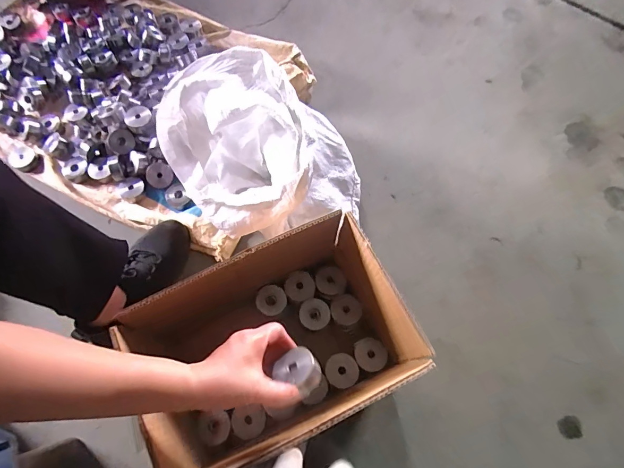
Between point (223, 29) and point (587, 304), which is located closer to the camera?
point (587, 304)

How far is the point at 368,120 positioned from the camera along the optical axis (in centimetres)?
81.1

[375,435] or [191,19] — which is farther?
[191,19]

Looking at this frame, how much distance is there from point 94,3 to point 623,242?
4.204ft

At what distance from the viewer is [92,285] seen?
495 mm

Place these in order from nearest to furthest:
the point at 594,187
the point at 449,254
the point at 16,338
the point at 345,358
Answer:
the point at 16,338 < the point at 345,358 < the point at 449,254 < the point at 594,187

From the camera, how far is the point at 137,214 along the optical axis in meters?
0.701

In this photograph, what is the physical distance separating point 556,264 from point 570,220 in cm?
9.8

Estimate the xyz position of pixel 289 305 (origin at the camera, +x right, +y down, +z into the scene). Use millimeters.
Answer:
(-37, 112, 592)

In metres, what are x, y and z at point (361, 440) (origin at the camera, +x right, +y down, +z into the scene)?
(0.077, 0.328, 0.614)

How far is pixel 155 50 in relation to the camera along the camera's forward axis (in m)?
0.811

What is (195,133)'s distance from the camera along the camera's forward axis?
605mm

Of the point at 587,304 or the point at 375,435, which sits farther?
the point at 587,304

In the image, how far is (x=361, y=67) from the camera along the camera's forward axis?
0.856 meters

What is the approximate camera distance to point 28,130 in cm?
73.9

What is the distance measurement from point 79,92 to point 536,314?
38.52 inches

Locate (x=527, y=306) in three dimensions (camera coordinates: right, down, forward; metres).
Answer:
(0.366, 0.124, 0.681)

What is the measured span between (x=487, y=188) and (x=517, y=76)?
12.43 inches

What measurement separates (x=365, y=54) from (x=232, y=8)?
0.411 m

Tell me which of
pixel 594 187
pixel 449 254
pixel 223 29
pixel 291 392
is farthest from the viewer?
pixel 223 29

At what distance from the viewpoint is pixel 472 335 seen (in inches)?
26.42

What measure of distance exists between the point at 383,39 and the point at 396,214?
1.413ft

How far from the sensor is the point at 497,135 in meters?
0.795
